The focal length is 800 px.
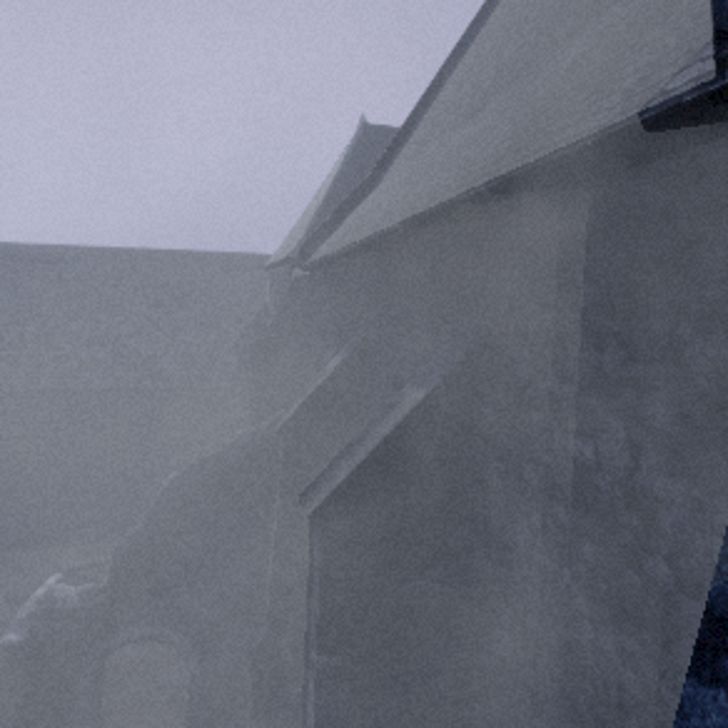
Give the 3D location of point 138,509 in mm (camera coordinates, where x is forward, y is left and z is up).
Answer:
(27613, 6548, -4142)

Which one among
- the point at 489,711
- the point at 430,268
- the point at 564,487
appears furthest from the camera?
the point at 430,268

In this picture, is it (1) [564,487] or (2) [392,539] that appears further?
(2) [392,539]

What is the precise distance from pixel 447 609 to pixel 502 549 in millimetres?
873

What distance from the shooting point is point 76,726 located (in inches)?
534

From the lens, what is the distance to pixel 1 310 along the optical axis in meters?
38.2

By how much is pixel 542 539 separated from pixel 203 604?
9.76m

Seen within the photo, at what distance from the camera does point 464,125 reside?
860 centimetres

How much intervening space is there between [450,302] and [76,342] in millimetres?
33297

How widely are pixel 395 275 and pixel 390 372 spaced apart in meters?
1.06

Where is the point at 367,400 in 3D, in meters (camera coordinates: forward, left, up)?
(10.20, -0.13, -0.37)

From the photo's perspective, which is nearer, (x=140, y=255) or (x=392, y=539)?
(x=392, y=539)

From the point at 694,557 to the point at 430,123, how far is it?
1032cm

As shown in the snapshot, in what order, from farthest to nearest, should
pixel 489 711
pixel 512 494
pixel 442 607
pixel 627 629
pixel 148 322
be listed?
pixel 148 322 > pixel 442 607 > pixel 489 711 > pixel 512 494 > pixel 627 629

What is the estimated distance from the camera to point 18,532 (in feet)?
83.4

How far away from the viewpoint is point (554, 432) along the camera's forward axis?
181 inches

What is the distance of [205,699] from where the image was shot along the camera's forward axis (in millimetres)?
13729

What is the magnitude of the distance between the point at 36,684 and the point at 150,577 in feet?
6.28

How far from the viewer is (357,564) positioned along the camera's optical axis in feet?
19.6

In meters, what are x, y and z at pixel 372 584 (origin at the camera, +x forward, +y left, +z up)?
(5.99, -0.13, -1.47)

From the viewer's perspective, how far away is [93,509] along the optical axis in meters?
27.8

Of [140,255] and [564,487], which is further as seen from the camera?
[140,255]

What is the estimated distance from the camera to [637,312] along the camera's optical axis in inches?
142
